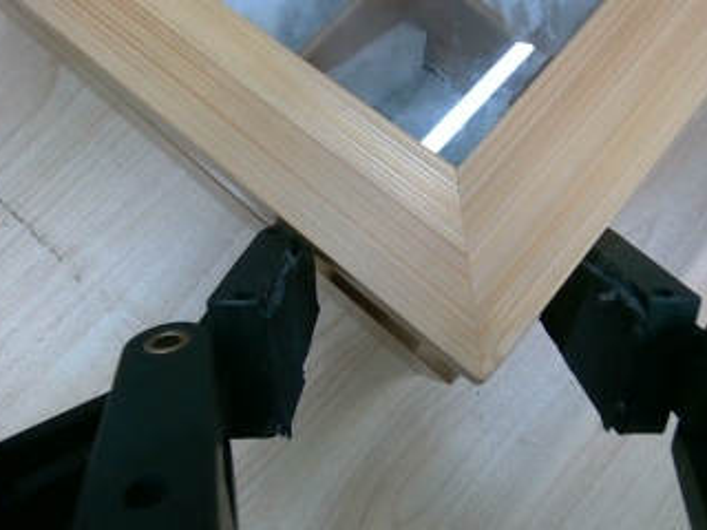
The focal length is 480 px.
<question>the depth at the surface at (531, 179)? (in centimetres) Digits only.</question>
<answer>8.5</answer>
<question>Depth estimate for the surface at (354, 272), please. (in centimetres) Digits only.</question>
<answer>8.6</answer>
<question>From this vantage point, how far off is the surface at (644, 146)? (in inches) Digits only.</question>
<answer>3.3</answer>
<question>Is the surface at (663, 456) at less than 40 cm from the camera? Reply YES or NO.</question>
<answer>YES</answer>
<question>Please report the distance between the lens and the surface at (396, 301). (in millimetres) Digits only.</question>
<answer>84</answer>
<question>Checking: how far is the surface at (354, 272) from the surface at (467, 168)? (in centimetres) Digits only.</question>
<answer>2.8</answer>
